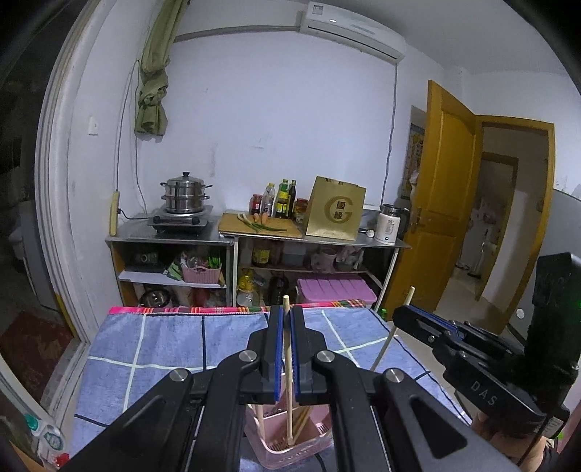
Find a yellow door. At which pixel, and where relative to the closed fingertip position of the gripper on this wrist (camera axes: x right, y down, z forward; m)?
[442,203], offset (1.166, -0.413, 1.226)

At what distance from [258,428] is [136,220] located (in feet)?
4.545

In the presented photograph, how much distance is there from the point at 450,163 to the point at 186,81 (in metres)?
1.961

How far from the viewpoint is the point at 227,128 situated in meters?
1.266

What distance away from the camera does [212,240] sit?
1050mm

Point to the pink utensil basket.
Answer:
[290, 450]

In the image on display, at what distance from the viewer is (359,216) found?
3.909ft

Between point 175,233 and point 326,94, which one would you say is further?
point 326,94

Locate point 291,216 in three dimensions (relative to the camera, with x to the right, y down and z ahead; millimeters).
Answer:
(20, -253, 1514)

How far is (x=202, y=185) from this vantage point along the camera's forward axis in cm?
114.8

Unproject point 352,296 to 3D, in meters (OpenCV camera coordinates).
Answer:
(0.436, 0.286, 1.446)

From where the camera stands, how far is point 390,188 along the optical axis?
163.6 cm

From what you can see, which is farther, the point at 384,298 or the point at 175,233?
the point at 384,298

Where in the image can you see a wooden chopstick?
(287, 363)

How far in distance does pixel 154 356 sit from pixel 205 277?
79.6 cm

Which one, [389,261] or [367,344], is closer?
[367,344]

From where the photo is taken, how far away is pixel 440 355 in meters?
0.102

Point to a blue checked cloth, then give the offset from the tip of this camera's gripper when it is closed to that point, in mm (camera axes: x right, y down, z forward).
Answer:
(163, 349), offset (-272, 173, 271)

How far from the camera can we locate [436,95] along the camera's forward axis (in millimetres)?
980

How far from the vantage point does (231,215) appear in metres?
1.296

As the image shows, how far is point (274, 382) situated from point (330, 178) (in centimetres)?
160.2
